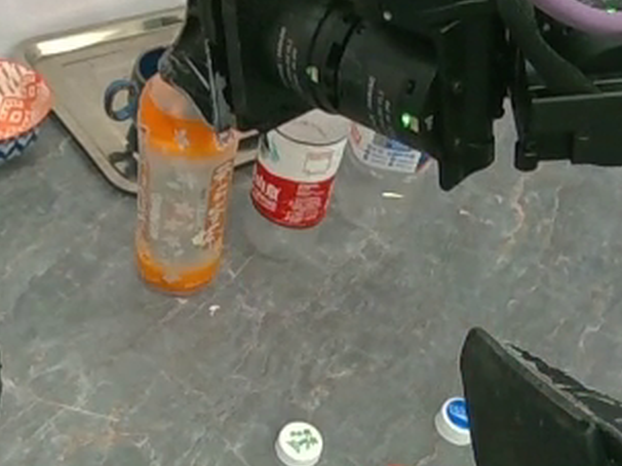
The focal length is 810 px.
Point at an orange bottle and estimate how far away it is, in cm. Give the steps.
Position in the image: (183, 163)
Opposite edges: (139, 184), (231, 185)
Span in the image = sqrt((231 - 139)^2 + (185 - 184)^2) = 92 px
Real span ≈ 6.3 cm
Distance from the camera = focal length * real span / span in the image = 810 * 6.3 / 92 = 55.5 cm
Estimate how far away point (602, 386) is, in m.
0.619
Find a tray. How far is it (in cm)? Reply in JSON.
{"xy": [79, 60], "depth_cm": 82.0}
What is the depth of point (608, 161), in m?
0.304
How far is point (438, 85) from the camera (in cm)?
31.0
